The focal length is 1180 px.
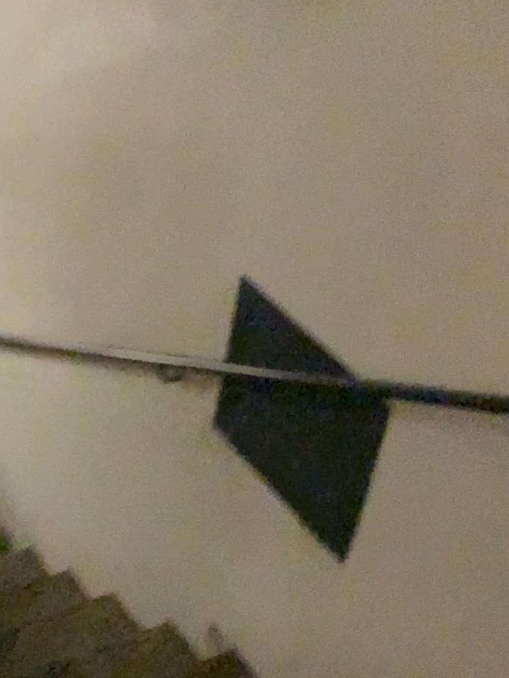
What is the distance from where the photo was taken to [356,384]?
2622mm

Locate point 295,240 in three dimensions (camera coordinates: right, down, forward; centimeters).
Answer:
(9, -22, 272)

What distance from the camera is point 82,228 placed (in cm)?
360

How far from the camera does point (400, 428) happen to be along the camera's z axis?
2536 mm

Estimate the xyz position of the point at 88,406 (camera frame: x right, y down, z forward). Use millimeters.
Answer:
(-540, 222, 3824)

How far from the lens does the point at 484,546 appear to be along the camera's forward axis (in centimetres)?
238

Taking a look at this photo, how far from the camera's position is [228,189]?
9.53ft

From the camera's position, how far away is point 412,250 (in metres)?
2.39

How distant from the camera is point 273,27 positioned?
262cm

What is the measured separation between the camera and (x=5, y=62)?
3847mm

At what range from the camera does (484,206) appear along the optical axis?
7.20 ft

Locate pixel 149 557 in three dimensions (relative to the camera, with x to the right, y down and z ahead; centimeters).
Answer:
(-32, 67, 359)
